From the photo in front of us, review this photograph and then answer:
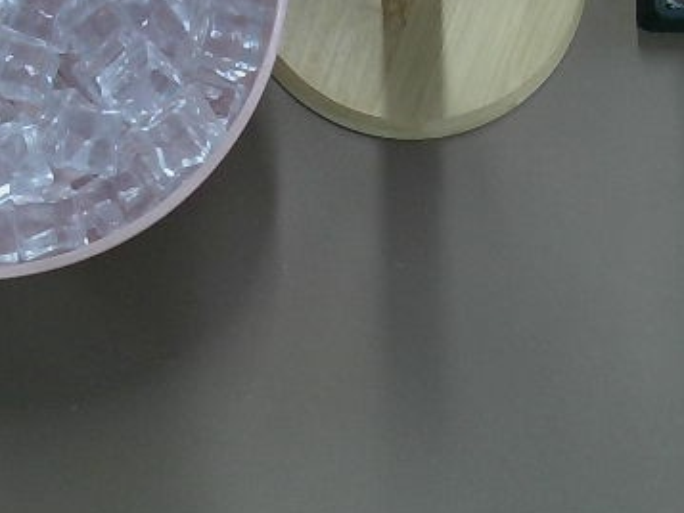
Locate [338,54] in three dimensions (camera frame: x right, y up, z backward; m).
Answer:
(-0.002, 0.085, -0.376)

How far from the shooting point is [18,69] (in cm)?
33.0

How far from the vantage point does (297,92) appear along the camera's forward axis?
0.379 meters

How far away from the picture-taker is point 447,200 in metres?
0.383

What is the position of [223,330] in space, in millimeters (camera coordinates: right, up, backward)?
(-50, -31, -367)

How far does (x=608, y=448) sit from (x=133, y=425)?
0.650ft

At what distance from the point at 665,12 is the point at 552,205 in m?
0.094

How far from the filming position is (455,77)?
0.379 metres

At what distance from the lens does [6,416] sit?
35.4cm

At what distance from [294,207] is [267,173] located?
1.9 centimetres

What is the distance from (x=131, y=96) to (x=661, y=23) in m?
0.230

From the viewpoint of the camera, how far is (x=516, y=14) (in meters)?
0.384

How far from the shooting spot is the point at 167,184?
29.9cm

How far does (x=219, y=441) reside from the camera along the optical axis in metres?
0.362

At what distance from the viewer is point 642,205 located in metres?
0.390

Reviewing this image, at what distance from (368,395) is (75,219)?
14.3 centimetres

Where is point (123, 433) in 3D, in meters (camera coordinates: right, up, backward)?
(-0.090, -0.073, -0.358)

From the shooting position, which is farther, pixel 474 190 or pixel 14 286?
pixel 474 190

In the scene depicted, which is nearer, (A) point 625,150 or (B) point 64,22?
(B) point 64,22

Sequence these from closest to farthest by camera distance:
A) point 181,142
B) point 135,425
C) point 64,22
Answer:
point 181,142 < point 64,22 < point 135,425

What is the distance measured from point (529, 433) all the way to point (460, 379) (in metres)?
0.036

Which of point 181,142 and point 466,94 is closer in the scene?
point 181,142

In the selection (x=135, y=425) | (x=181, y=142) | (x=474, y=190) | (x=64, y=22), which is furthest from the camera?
(x=474, y=190)
